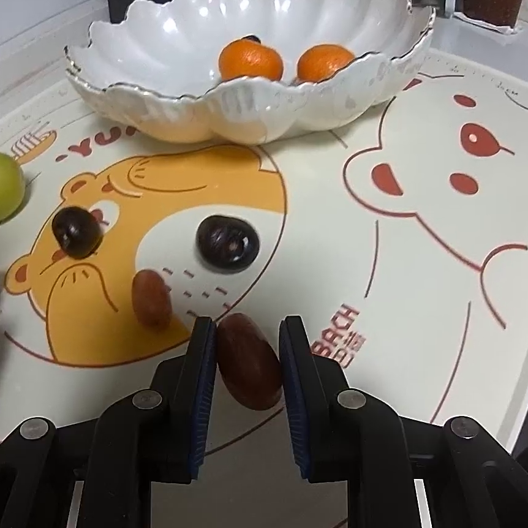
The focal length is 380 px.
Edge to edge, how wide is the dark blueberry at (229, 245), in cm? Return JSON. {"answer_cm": 2.9}
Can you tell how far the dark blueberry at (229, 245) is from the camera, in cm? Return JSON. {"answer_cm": 16.7}
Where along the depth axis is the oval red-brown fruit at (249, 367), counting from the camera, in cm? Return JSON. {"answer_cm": 10.9}
